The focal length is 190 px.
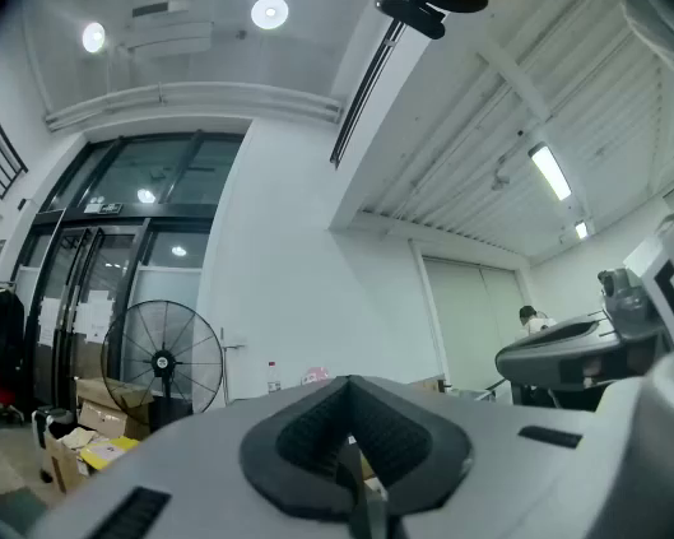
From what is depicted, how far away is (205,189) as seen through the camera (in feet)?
7.12

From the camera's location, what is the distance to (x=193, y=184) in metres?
2.14

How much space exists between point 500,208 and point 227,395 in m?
3.63

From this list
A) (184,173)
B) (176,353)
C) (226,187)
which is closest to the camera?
(176,353)

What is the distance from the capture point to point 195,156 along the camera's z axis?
233.6 centimetres

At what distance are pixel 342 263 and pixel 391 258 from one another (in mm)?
645

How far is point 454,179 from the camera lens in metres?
1.71

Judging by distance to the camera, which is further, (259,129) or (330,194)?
(259,129)

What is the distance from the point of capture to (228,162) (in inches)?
96.88

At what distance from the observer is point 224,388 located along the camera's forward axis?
1.13m

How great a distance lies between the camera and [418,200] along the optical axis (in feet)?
6.61

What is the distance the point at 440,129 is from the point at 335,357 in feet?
6.79

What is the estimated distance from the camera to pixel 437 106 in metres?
1.07

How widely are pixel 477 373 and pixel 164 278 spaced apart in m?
4.05

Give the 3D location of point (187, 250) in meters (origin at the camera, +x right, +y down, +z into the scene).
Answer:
(-1.622, -0.218, 1.807)

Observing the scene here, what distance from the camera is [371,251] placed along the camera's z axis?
2.11 meters

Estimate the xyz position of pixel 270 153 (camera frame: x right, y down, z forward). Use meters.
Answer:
(-0.865, -1.511, 2.238)

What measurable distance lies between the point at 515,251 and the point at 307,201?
456.6cm

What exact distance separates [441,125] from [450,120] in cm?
8.3

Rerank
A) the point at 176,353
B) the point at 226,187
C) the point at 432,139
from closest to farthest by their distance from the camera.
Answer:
the point at 176,353 < the point at 432,139 < the point at 226,187

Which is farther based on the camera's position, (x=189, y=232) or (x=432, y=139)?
(x=189, y=232)

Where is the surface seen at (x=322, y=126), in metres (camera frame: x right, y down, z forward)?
(-0.254, -2.455, 2.888)
